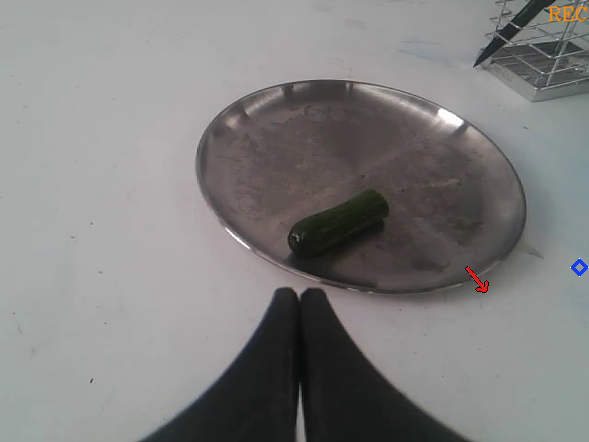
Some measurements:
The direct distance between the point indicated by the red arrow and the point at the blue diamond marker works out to 8.1 cm.
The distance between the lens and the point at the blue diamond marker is 32.5 cm.
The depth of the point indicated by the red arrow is 30.2 cm.
